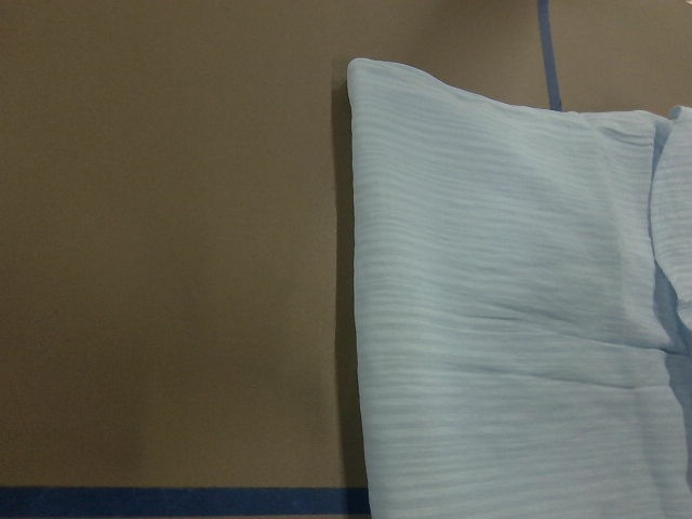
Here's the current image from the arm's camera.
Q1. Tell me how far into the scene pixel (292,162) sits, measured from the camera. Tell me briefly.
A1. 246mm or so.

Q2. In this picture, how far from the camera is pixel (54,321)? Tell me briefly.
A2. 187mm, roughly.

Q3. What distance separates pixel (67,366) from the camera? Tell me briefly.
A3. About 184mm.

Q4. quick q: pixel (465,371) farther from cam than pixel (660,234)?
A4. No.

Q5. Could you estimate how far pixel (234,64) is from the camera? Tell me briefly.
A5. Roughly 252mm.

